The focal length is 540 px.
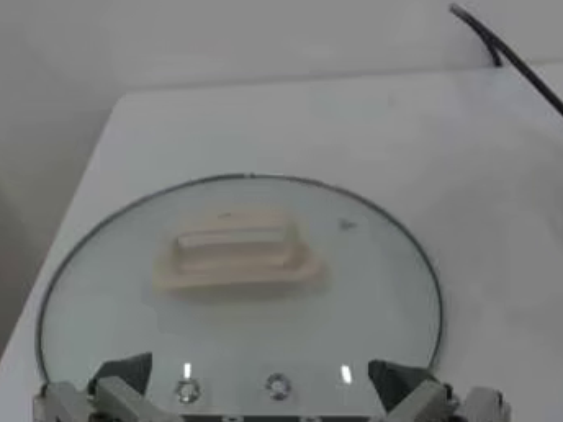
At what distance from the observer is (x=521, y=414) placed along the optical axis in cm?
30.0

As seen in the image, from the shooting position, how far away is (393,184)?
47.0 centimetres

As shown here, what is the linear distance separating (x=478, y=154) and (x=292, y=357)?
281 millimetres

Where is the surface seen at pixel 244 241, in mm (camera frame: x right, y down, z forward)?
(-23, 19, 328)

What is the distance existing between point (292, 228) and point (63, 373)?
17.0 cm

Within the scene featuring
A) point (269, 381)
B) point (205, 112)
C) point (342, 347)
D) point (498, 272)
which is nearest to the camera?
point (269, 381)

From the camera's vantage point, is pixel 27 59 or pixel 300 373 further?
pixel 27 59

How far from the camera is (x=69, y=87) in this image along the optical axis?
62.1cm

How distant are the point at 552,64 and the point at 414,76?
0.167 meters

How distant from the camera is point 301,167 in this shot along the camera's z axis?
0.494m

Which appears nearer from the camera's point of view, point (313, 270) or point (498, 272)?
point (313, 270)

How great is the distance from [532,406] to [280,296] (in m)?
0.160

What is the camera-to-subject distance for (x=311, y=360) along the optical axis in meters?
0.323

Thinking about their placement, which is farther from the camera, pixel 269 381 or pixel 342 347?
pixel 342 347

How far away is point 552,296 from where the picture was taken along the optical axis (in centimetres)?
36.6

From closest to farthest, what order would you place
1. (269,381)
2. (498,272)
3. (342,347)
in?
(269,381) < (342,347) < (498,272)

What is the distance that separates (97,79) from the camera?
619 mm

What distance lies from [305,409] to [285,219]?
0.363 feet

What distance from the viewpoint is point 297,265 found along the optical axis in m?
0.344

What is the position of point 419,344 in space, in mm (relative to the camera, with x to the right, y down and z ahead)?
(83, 81, 331)

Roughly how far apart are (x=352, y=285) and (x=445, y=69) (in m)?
0.373

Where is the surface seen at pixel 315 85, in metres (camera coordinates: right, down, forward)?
(0.036, -0.141, 0.622)

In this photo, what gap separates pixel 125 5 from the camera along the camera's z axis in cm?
57.3
